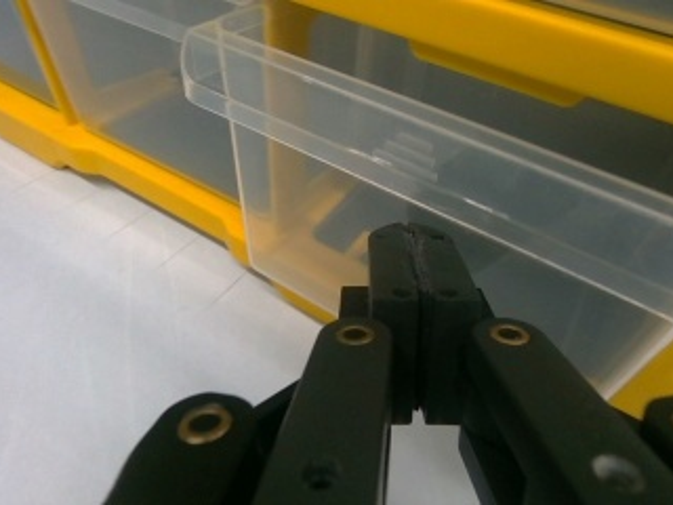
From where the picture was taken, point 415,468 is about 14.0 centimeters away.
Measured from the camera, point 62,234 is 20.3 centimeters away.
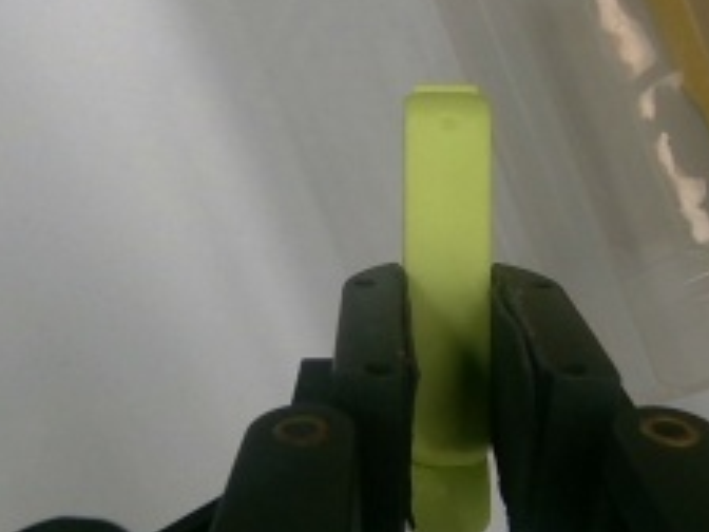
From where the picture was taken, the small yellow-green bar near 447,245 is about 9.1 centimeters away.
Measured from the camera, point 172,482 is 24.2 centimeters away.
